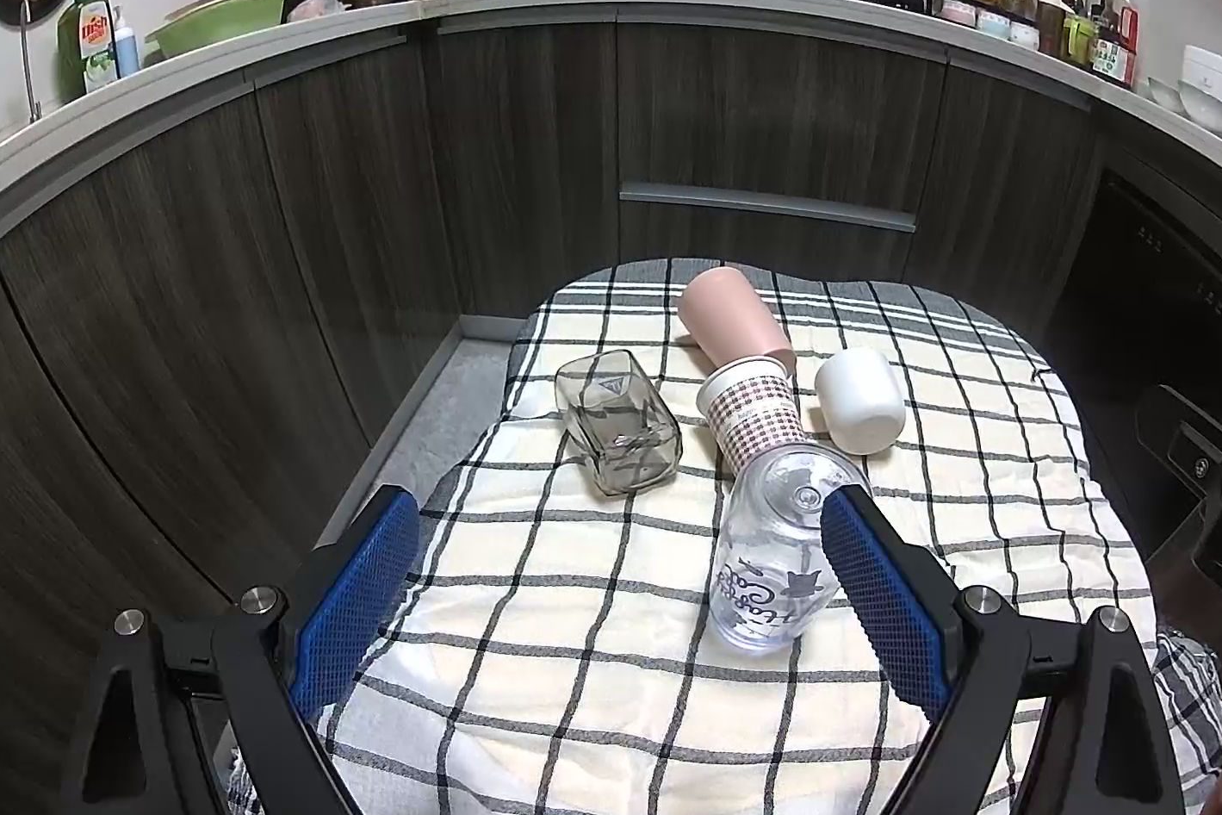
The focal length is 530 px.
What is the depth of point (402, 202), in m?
0.92
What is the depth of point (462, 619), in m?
0.28
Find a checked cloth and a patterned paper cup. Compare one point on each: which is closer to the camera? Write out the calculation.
Checked cloth: at (592, 631), depth ~ 28.3 cm
Patterned paper cup: at (752, 416), depth ~ 35.4 cm
Depths: 28.3 < 35.4
Answer: checked cloth
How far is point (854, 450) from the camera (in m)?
0.38
